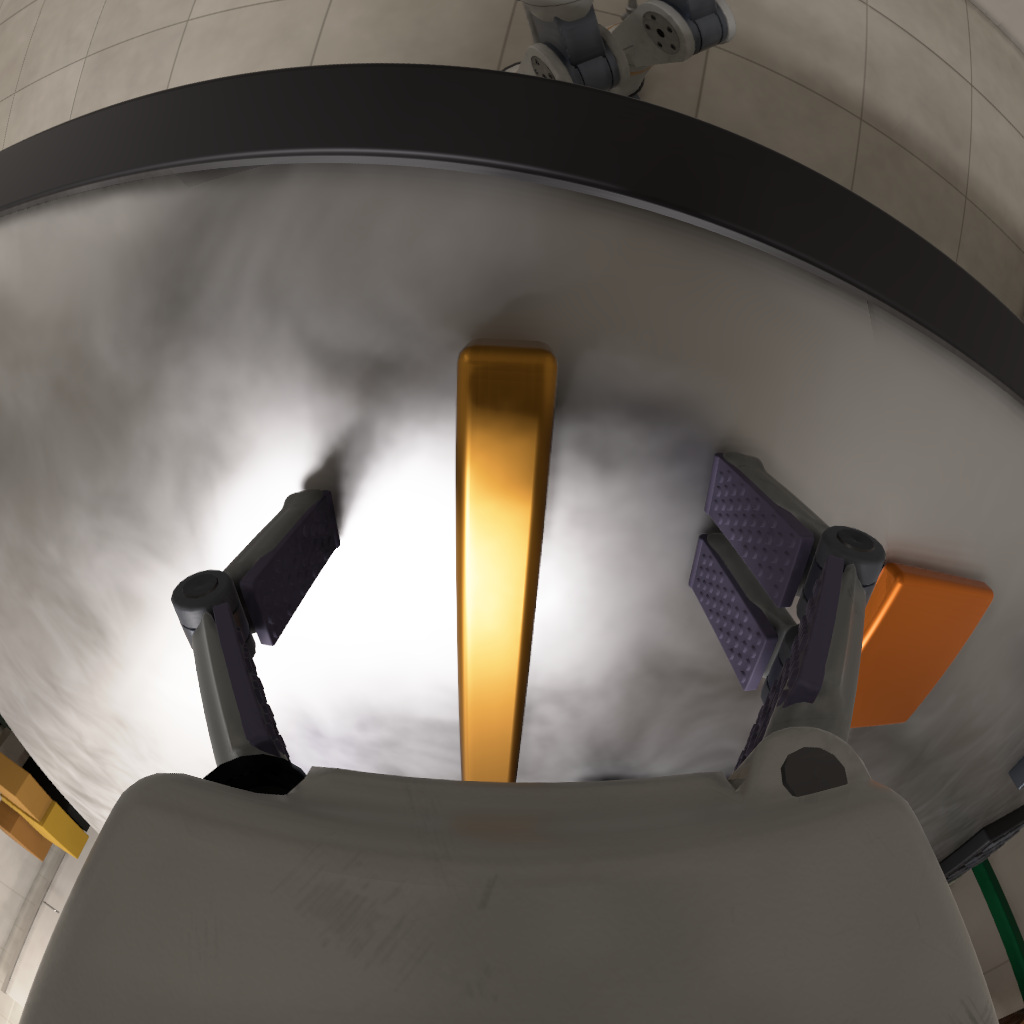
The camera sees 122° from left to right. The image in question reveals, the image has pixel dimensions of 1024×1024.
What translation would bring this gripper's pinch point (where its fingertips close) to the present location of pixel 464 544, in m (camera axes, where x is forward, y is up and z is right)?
(-0.014, -0.003, -0.013)

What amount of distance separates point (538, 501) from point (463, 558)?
2.4cm

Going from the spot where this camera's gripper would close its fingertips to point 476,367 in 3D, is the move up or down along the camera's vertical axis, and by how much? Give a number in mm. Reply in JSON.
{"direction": "up", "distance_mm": 35}

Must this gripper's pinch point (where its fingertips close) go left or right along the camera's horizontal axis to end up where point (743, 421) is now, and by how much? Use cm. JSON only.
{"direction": "right", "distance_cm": 6.2}

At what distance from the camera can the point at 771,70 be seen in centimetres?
59.9

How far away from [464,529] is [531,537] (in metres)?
0.02

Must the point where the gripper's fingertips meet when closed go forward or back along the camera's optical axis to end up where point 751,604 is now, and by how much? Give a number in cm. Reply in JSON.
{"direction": "back", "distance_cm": 2.6}

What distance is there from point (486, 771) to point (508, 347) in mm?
147

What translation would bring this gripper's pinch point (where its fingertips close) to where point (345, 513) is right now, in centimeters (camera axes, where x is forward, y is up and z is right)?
(0.5, 0.4, -5.1)

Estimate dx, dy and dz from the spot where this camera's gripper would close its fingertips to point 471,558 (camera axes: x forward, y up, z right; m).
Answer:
(-0.012, -0.007, -0.012)

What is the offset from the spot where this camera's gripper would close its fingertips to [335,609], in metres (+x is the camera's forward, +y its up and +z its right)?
(0.022, -0.028, -0.062)

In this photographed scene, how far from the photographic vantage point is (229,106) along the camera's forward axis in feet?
0.24

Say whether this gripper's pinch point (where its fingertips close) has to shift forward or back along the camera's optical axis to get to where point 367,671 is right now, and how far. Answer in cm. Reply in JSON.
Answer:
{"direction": "forward", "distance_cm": 3.5}

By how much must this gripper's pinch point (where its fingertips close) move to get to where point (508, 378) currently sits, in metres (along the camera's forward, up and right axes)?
(-0.033, 0.033, -0.003)

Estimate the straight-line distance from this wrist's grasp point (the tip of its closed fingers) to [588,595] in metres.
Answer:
0.04

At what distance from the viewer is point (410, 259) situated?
10.4 cm

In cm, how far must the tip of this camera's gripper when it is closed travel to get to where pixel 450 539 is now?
2.2

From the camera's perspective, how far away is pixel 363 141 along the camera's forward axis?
8.0cm

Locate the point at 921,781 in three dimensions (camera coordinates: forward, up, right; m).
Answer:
(0.238, -0.214, 0.325)

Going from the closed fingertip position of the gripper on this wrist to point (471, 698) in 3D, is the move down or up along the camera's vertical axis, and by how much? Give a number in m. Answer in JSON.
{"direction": "down", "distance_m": 0.054}
